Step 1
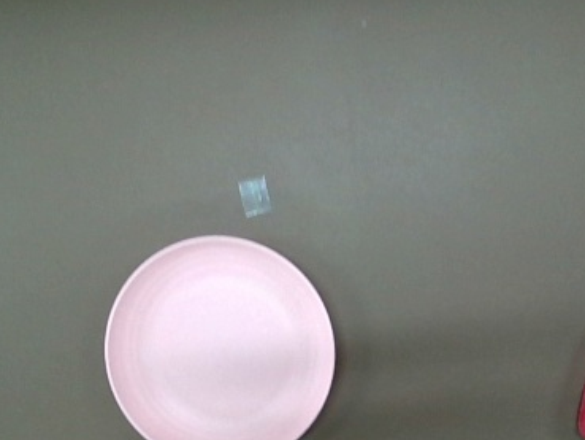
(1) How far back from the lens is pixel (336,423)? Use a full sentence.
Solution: In this image, the depth of pixel (336,423) is roughly 52.9 centimeters.
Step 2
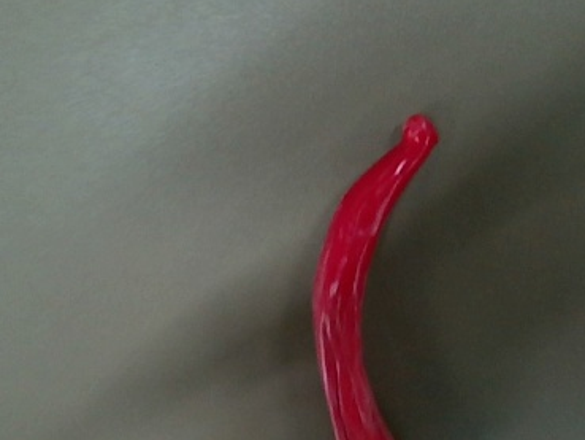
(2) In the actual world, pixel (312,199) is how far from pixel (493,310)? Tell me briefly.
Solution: From pixel (312,199) to pixel (493,310) it is 8.0 centimeters.
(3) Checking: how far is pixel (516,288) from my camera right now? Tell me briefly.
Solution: Pixel (516,288) has a depth from the camera of 22.4 centimeters.
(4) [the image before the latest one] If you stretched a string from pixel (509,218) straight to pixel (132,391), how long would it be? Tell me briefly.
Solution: The straight-line distance between pixel (509,218) and pixel (132,391) is 36.0 centimeters.
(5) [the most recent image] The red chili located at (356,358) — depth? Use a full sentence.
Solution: Seen from the camera, the red chili located at (356,358) lies at a depth of 21.1 centimeters.
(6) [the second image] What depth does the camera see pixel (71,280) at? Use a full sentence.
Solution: From the look of it, pixel (71,280) is 22.6 centimeters from the camera.
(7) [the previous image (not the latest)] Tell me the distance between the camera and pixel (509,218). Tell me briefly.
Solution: The distance from the camera to pixel (509,218) is 51.8 centimeters.
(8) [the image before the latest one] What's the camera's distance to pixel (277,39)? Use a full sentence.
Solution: The distance from the camera to pixel (277,39) comes out to 54.5 centimeters.
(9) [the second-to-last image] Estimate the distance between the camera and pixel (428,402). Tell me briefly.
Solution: The range from the camera to pixel (428,402) is 52.0 centimeters.
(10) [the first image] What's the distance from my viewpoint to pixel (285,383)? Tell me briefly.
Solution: Pixel (285,383) sits 52.5 centimeters from the camera.
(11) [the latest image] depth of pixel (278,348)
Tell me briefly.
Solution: The distance between the lens and pixel (278,348) is 23.1 centimeters.
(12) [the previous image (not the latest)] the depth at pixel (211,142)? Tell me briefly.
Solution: Pixel (211,142) lies at roughly 54.9 centimeters from the camera.
